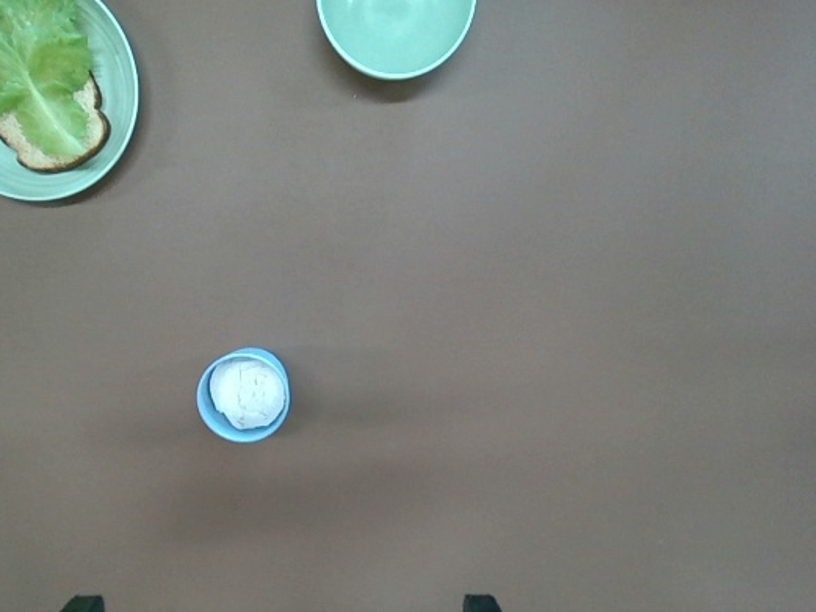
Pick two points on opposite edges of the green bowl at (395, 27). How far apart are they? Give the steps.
Actual size: about 11.6 cm
Edges: (328, 39), (464, 39)
Apparent size = 464 - 328 = 136 px
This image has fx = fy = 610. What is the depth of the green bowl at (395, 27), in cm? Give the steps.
Depth = focal length * actual size / apparent size = 610 * 11.6 / 136 = 52.0 cm
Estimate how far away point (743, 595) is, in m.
0.681
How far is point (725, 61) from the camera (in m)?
0.568
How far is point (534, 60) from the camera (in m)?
0.565
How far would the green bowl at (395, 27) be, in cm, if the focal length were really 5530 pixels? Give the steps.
Depth = focal length * actual size / apparent size = 5530 * 11.6 / 136 = 471.7 cm
